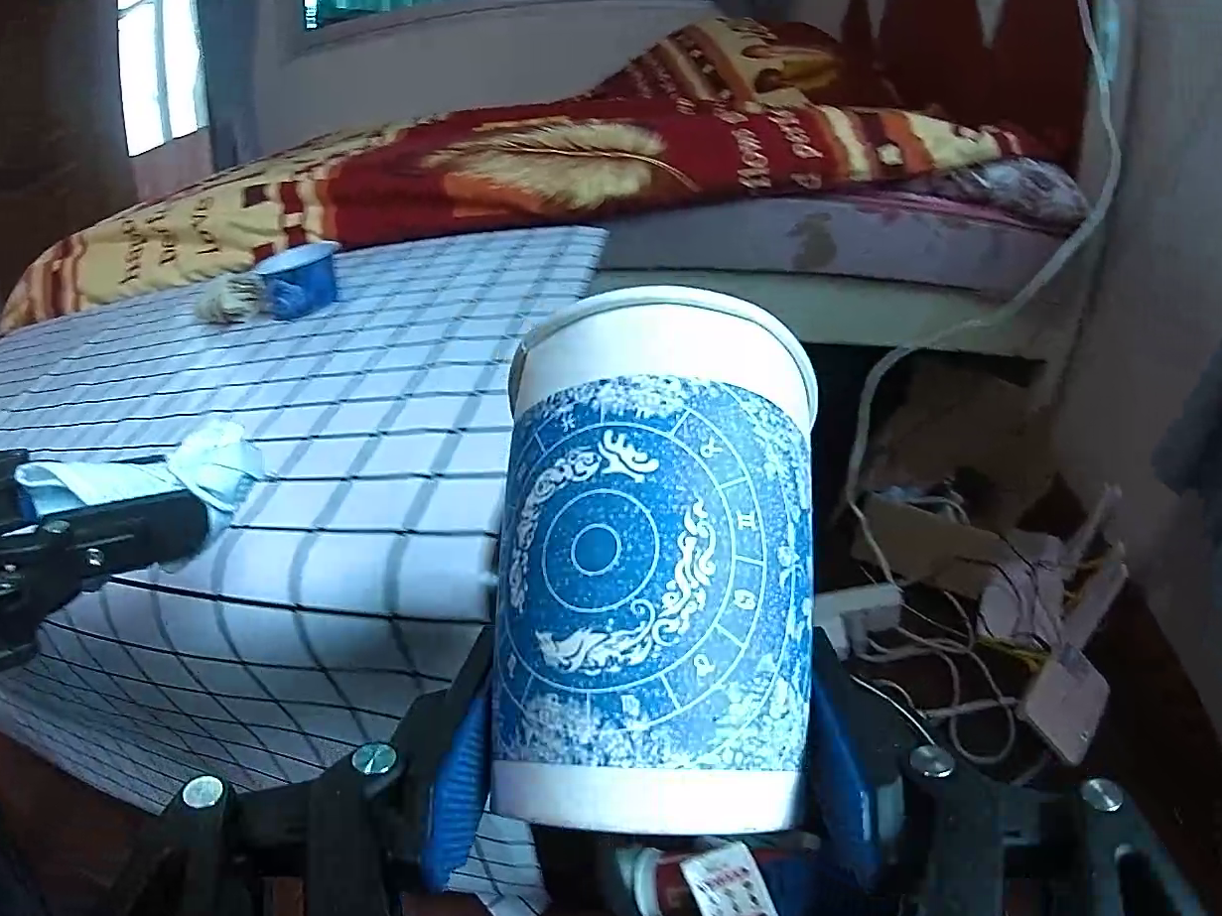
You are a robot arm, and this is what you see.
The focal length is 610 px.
Input: Do you know how wide the upright blue-patterned white paper cup at 656,575 is? A rough figure will do.
Output: The width of the upright blue-patterned white paper cup at 656,575 is 5 cm.
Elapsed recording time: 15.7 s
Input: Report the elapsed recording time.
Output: 15.7 s
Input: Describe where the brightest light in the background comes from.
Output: The brightest background light comes from a window at the upper left.
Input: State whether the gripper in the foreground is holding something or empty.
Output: holding something
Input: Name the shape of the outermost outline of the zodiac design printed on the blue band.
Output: a circle
